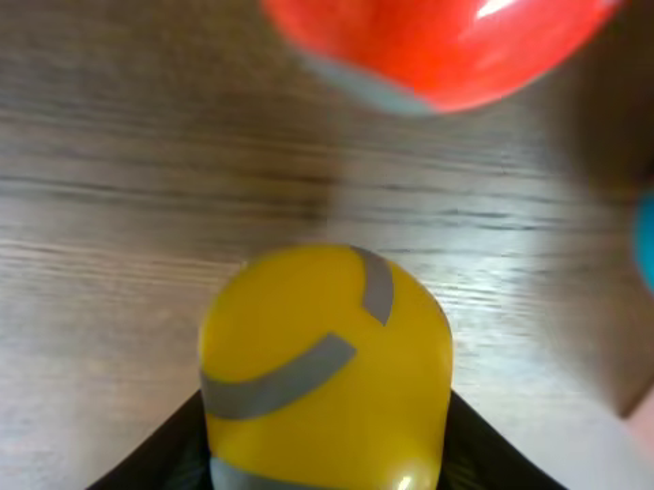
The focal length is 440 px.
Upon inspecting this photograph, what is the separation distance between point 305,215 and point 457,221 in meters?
0.046

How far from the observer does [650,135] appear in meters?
0.126

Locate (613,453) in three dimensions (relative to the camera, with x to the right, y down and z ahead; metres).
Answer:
(0.145, 0.106, 0.221)

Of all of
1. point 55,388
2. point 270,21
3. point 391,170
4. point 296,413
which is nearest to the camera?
point 296,413

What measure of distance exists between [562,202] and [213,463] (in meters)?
0.121

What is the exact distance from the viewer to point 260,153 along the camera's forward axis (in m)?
0.116

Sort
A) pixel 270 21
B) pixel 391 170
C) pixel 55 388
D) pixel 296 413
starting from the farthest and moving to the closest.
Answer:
pixel 55 388 > pixel 391 170 > pixel 270 21 > pixel 296 413

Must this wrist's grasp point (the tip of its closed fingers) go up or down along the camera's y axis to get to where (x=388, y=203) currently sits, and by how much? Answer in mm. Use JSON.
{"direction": "up", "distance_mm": 46}

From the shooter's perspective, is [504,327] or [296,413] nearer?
[296,413]

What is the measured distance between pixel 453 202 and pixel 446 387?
0.066 meters

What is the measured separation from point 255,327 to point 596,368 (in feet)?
0.552

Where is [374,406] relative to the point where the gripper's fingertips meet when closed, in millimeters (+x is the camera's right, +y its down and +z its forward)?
(8, -8, -25)

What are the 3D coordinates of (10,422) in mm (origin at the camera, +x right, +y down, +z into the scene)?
(-113, 63, 157)

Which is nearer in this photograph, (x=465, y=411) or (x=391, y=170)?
(x=465, y=411)

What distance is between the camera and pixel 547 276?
0.151 meters

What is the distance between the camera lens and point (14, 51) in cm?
9.7

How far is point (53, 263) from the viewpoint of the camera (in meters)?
0.125

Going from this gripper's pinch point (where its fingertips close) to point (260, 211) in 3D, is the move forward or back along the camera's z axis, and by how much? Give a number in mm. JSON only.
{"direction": "forward", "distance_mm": 29}

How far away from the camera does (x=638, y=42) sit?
11.2cm

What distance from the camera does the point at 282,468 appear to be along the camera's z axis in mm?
68

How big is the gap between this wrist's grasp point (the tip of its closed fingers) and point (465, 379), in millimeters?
99

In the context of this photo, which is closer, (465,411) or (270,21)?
(465,411)

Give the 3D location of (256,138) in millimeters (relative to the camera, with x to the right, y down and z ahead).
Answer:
(-18, -27, 113)

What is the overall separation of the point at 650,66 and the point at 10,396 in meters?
0.220

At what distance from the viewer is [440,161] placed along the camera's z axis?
0.405 feet

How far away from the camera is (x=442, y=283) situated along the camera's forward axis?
147 millimetres

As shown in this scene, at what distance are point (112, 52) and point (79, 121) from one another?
19 millimetres
